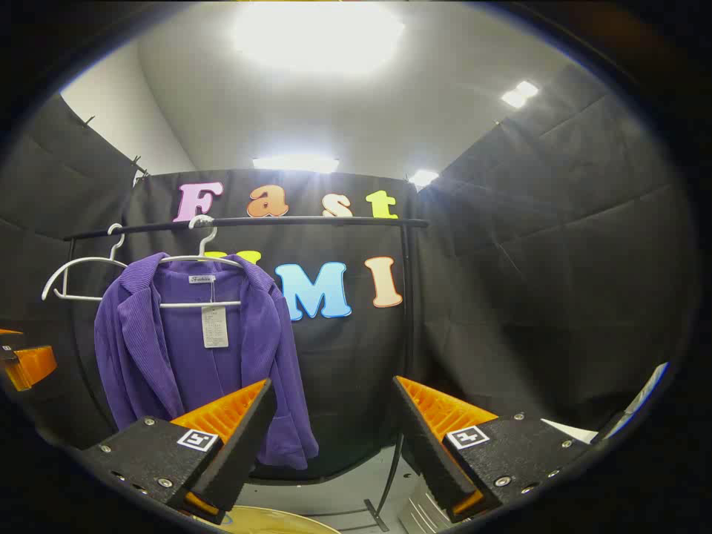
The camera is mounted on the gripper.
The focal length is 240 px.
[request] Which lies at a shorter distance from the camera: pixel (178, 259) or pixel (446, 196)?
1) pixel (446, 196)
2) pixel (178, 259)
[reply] 2)
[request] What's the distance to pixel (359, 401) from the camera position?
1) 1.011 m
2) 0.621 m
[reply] 1)
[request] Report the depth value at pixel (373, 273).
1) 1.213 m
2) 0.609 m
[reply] 1)
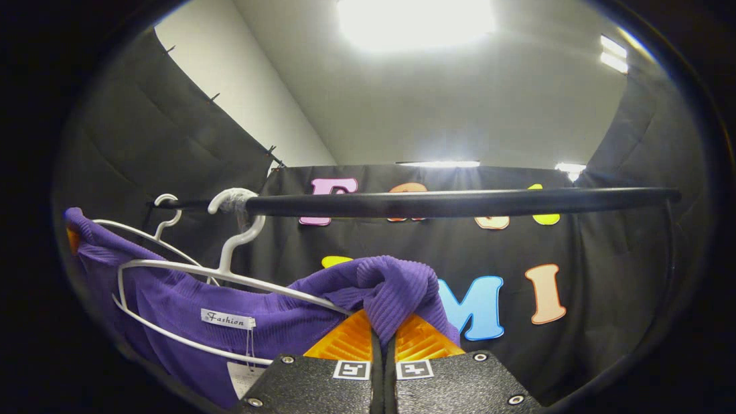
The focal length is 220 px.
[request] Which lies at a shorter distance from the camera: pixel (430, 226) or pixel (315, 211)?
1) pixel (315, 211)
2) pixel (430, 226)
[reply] 1)
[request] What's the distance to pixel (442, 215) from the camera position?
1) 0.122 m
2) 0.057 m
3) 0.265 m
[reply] 1)
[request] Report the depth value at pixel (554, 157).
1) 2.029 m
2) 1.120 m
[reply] 1)
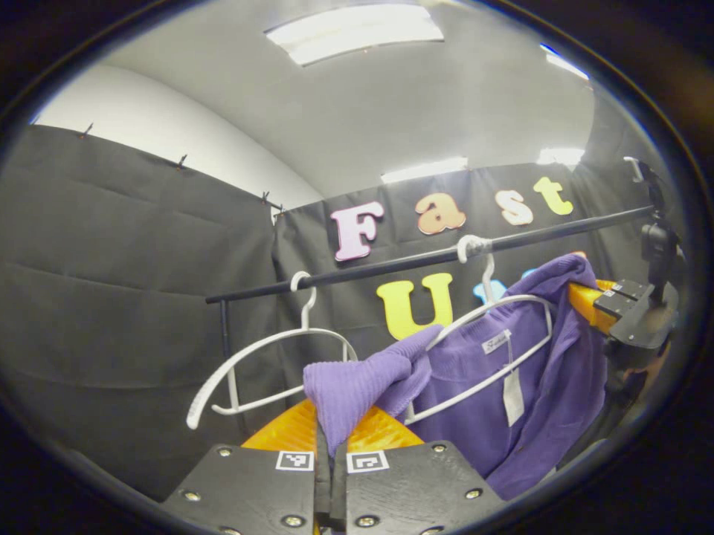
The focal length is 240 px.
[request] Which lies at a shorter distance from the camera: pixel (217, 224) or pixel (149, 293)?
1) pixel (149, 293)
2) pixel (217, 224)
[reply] 1)
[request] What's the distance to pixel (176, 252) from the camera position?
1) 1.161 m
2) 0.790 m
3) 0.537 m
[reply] 2)
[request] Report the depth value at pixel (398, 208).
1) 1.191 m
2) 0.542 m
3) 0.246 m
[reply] 1)
